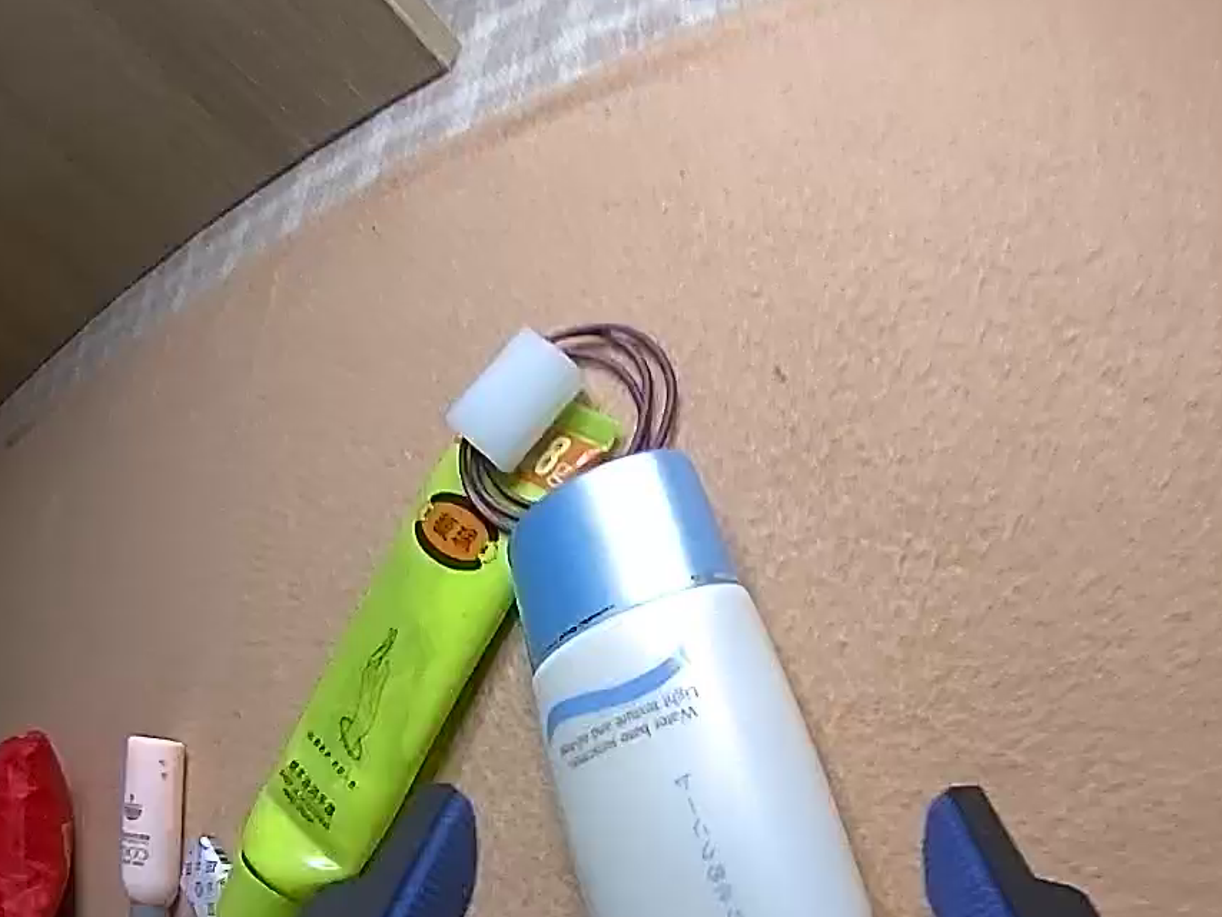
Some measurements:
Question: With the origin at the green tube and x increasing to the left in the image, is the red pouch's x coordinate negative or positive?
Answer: Positive.

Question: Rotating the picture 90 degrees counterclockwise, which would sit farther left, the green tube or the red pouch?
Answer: The green tube.

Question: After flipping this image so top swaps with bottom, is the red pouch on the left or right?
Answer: Left.

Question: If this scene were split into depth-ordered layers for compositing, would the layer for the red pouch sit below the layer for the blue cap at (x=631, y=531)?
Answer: Yes.

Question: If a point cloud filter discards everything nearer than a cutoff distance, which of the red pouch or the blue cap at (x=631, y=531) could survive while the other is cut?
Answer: The red pouch.

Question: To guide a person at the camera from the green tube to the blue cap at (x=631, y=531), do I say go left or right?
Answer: Right.

